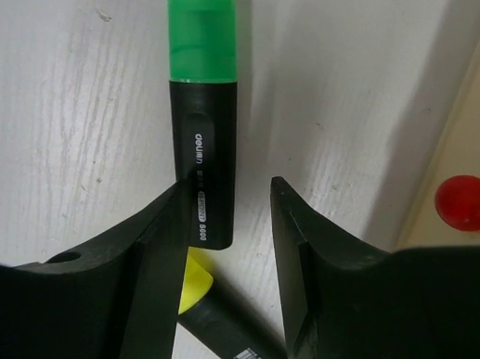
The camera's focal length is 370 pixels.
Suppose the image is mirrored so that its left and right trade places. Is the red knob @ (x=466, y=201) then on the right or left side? left
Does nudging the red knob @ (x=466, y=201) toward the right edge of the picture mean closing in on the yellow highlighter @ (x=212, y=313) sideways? no
